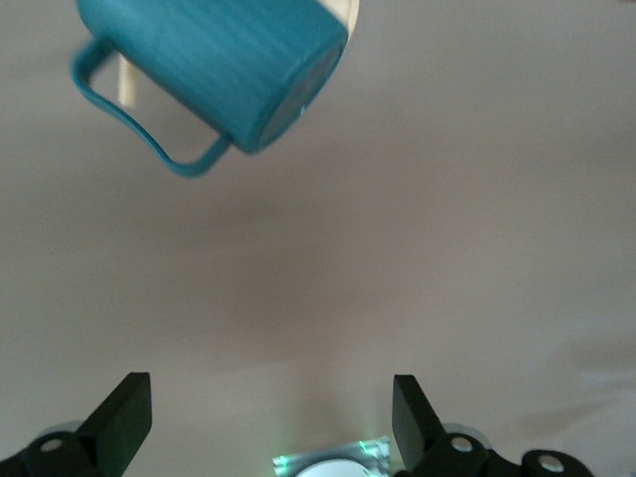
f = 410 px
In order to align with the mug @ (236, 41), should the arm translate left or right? left
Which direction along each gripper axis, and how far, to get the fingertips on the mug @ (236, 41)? left 0.014 m; up 0.134 m; forward 0.006 m
